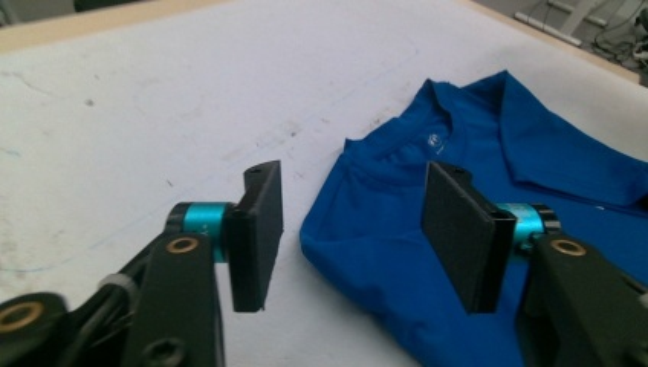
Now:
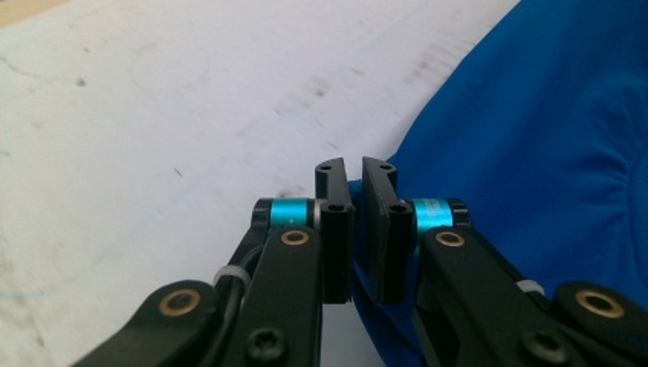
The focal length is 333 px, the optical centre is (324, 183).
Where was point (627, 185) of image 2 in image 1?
hidden
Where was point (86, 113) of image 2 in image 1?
[92, 128]
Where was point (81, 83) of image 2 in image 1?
[90, 103]
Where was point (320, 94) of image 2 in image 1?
[293, 134]
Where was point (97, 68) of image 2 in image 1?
[105, 92]
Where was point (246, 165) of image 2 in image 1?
[228, 183]
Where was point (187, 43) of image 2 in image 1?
[185, 82]
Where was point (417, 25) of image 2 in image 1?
[375, 90]
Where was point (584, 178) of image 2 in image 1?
hidden
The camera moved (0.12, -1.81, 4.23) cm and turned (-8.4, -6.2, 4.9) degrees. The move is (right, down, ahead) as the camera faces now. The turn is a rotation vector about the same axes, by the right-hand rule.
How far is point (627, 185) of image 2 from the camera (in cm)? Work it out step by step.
Match in image 1: hidden, so can't triangulate
Depth by eye ≈ 17.2 cm
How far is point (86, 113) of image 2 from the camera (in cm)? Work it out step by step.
Match in image 1: (92, 128)
Lens distortion: small
Corrected for the turn = (92, 128) rotated by (8.4, 6.2, -4.9) degrees = (130, 100)
Shift in x = 130 - 86 = 44 px
Pixels from centre = 130 - 324 = -194 px
Depth = (focal length · move right - pixels from centre · move ahead) / shift = (333 · 0.12 - (-194) · 4.23) / 44 = (39.96 - (-820.62)) / 44 = 860.58 / 44 = 19.6 cm
